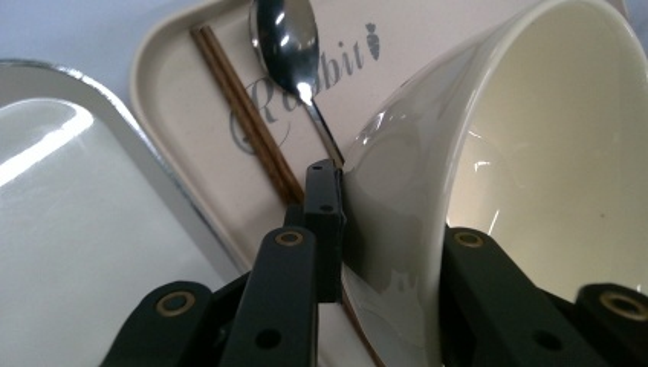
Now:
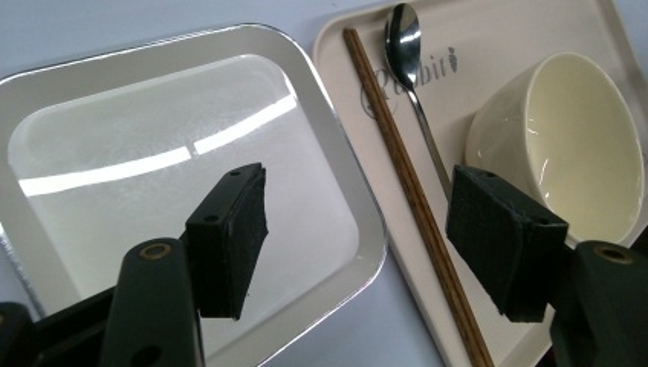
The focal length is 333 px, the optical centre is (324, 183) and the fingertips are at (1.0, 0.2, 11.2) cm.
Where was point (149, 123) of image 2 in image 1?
out of view
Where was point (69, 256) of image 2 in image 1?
out of view
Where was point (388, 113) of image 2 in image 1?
[273, 145]
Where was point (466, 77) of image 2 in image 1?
[393, 63]
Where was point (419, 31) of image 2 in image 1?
[313, 11]
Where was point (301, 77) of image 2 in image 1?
[115, 120]
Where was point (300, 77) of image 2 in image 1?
[114, 120]
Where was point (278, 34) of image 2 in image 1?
[54, 67]
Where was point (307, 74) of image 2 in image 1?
[118, 115]
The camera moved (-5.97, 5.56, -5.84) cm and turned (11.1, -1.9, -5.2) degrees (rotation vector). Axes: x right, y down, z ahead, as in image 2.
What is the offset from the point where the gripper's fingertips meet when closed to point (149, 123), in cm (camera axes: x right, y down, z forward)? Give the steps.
Same point in image 1: out of view, so can't triangulate
Depth ≈ 16.0 cm
Right of the camera = (x - centre x) * depth / focal length = (149 - 324) * 16.0 / 333 = -8.4 cm
Down from the camera = (y - centre y) * depth / focal length = (123 - 183) * 16.0 / 333 = -2.9 cm
Offset = (right, down, depth) - fingertips = (-8.4, -2.9, 16.0) - (1.0, 0.2, 11.2) = (-9.4, -3.1, 4.8) cm
Between the fingers? no
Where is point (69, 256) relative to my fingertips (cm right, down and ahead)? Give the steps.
Same point in image 1: out of view, so can't triangulate
Depth ≈ 14.0 cm
Right of the camera = (x - centre x) * depth / focal length = (69 - 324) * 14.0 / 333 = -10.7 cm
Down from the camera = (y - centre y) * depth / focal length = (256 - 183) * 14.0 / 333 = 3.1 cm
Offset = (right, down, depth) - fingertips = (-10.7, 3.1, 14.0) - (1.0, 0.2, 11.2) = (-11.7, 2.9, 2.8) cm
Between the fingers? no
